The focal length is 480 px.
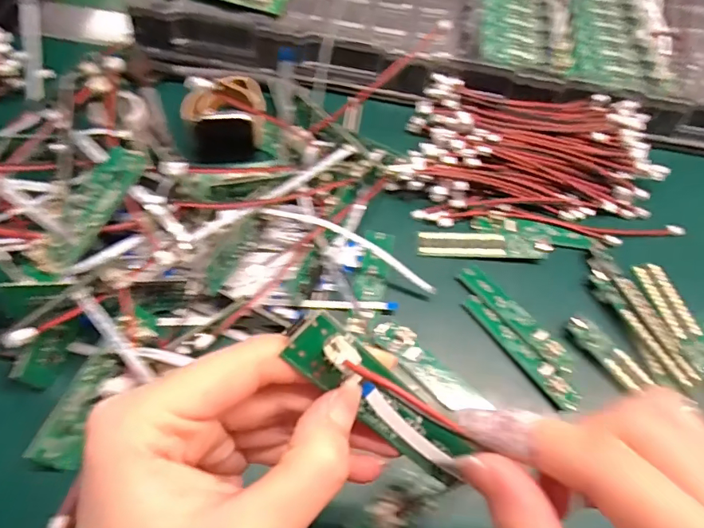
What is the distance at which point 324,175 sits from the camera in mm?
313

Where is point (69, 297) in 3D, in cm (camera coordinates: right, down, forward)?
(-13.2, 1.6, 23.6)

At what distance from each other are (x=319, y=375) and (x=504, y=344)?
17.5 cm

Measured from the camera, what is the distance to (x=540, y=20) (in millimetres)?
418

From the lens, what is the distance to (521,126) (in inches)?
13.45

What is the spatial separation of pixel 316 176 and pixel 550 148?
0.170 meters

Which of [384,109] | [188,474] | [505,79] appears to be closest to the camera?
[188,474]

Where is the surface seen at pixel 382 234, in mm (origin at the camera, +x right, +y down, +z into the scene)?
(21, -19, 318)

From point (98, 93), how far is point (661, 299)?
374mm

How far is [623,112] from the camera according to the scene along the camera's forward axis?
0.339 metres

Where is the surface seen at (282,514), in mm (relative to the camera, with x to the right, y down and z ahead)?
(-16, 60, 117)

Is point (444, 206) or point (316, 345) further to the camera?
point (444, 206)

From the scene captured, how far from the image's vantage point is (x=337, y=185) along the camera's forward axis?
1.045 ft

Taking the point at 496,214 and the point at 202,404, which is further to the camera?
the point at 496,214

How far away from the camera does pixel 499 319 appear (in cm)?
29.1

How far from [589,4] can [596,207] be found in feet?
0.774

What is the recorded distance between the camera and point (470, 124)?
334 mm

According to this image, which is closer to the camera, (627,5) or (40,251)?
(40,251)

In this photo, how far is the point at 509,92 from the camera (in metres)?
0.363

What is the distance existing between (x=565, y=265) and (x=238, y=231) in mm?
213

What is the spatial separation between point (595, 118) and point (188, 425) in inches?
13.38

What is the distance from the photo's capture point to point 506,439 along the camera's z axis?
0.129m

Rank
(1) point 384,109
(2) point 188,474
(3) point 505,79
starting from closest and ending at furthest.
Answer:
(2) point 188,474 < (3) point 505,79 < (1) point 384,109
